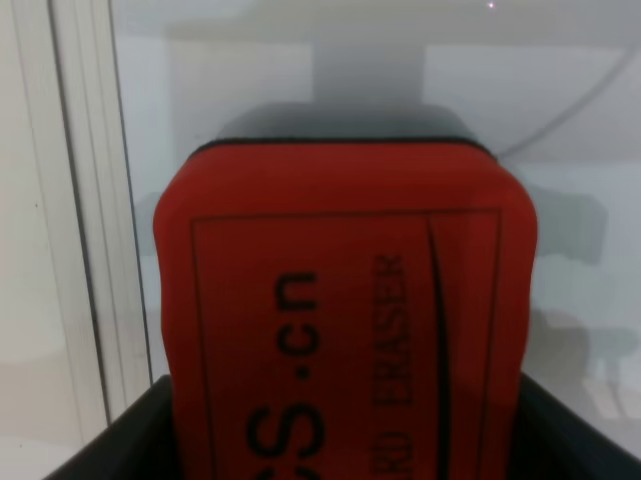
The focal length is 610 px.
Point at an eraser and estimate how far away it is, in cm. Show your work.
Pixel: (346, 311)
Edge pixels: (162, 311), (528, 311)
Size in pixels = 528 - 162 = 366 px
True size ~ 5.4 cm
Distance from the camera = focal length * true size / size in pixels = 610 * 5.4 / 366 = 9.0 cm
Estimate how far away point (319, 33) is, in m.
0.11
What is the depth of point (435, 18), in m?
0.10
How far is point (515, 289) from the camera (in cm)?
8.9
